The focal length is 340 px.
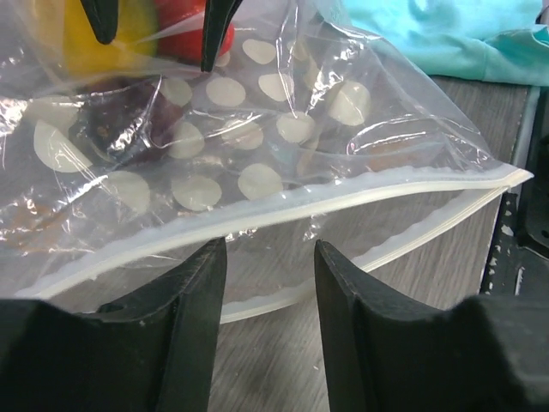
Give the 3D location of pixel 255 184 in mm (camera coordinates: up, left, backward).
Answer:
(15, 13, -217)

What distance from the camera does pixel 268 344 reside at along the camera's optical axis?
0.17m

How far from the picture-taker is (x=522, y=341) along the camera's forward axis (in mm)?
32

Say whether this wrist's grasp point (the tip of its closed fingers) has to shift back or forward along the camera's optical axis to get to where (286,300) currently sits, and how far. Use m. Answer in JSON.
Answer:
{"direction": "forward", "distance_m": 0.029}

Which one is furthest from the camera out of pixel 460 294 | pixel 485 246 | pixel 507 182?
pixel 507 182

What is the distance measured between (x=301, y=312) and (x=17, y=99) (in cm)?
21.3

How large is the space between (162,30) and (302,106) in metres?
0.11

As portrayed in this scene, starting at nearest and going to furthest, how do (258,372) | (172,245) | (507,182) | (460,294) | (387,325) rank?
1. (387,325)
2. (258,372)
3. (172,245)
4. (460,294)
5. (507,182)

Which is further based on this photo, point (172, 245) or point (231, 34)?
point (231, 34)

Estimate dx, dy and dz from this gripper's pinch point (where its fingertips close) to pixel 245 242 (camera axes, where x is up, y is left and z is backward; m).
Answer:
(-0.003, 0.015, -0.047)

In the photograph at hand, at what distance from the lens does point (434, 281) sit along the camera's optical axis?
20.5cm

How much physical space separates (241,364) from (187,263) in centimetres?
7.8

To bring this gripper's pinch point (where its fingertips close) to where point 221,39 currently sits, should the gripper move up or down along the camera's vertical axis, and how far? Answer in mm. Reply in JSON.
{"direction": "up", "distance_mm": 99}

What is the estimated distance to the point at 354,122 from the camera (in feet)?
0.86

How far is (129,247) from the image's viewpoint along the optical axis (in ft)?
0.58

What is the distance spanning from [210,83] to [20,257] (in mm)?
163

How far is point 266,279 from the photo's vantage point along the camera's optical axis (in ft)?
0.61

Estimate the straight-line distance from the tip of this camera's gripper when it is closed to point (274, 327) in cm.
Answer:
5.1

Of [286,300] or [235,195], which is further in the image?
[235,195]

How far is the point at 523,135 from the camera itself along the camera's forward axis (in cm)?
29.8

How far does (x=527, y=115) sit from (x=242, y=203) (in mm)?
292

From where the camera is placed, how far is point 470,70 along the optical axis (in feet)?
1.01

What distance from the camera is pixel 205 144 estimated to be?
224 mm

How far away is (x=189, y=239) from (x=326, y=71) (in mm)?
187

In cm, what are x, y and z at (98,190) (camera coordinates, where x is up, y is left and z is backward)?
(0.9, 10.0, -19.0)

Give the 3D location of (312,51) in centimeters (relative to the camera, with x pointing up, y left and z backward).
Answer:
(13.4, -3.3, -28.9)

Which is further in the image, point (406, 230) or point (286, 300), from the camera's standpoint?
point (406, 230)
